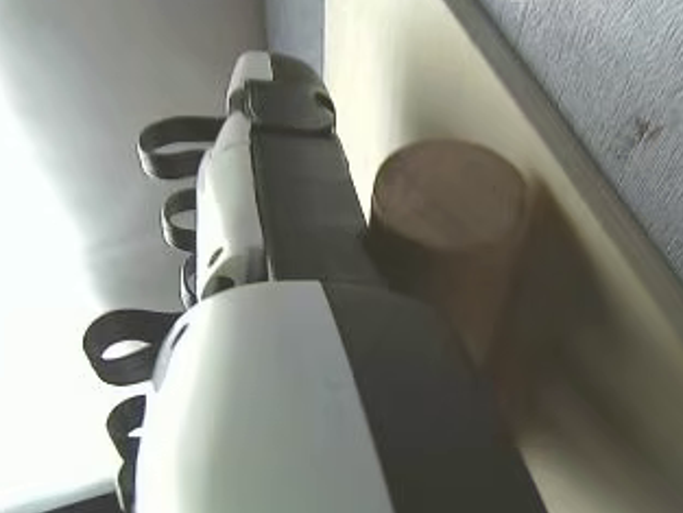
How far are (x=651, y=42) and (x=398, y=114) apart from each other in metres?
0.087

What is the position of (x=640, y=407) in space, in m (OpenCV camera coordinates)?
(0.050, 0.024, 0.108)

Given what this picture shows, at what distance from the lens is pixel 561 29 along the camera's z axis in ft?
0.386

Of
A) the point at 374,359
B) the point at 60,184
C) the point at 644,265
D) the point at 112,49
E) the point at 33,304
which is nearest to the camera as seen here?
the point at 374,359

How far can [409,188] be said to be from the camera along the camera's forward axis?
12.0 cm

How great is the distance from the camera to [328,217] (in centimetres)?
10.9

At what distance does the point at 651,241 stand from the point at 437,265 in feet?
0.113

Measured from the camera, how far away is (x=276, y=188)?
113 mm

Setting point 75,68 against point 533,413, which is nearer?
point 533,413

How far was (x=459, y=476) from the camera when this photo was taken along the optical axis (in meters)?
0.062

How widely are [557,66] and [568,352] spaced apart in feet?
0.165

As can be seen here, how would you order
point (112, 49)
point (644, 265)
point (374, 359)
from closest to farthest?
point (374, 359), point (644, 265), point (112, 49)

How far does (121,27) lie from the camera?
11.81 inches

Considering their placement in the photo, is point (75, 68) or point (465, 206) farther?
point (75, 68)

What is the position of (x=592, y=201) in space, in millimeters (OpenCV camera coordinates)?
(41, -9, 112)

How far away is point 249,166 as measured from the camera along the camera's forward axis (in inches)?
4.66

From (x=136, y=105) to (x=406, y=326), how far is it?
0.896ft

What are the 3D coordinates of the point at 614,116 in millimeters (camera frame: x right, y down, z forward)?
(43, -22, 109)

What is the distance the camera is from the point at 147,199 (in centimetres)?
36.2

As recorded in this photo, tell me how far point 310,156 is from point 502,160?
3.3 centimetres

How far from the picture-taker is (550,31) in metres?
0.121

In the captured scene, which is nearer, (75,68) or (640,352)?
(640,352)

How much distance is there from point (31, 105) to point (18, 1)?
43 millimetres
